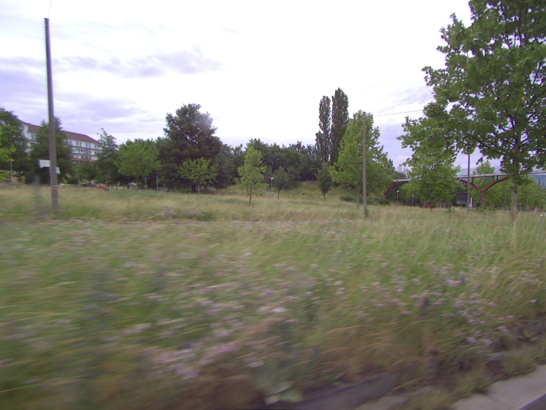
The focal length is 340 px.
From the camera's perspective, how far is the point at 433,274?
3.92m

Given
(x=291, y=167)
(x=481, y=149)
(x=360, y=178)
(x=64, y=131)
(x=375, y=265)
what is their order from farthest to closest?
1. (x=291, y=167)
2. (x=64, y=131)
3. (x=360, y=178)
4. (x=481, y=149)
5. (x=375, y=265)

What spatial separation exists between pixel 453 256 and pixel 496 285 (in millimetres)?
1116

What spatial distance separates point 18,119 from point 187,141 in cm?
2504

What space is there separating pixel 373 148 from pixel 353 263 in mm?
37998

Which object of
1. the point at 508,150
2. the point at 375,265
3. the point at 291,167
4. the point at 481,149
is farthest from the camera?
the point at 291,167

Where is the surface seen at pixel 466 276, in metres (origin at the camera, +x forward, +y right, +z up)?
(3.87, 2.22, -0.79)

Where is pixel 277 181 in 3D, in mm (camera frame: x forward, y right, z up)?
(56195, 785, 3704)

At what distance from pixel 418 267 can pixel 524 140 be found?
35.2ft

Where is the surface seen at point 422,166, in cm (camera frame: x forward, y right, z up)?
(5161, 2295, 557)

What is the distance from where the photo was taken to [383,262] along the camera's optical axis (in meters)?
4.04

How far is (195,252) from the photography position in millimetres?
3297

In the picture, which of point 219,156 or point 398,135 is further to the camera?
point 219,156

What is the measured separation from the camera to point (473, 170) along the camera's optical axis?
7381 centimetres

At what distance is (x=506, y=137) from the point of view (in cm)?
1248

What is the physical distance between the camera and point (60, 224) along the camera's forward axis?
6214 mm

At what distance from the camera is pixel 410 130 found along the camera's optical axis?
12047 mm

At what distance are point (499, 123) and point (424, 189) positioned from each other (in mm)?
45147

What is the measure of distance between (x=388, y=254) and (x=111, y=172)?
63.7 m

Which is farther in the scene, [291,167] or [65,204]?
[291,167]

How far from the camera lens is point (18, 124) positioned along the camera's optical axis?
4892cm

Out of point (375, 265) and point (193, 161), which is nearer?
point (375, 265)

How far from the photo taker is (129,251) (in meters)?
3.36
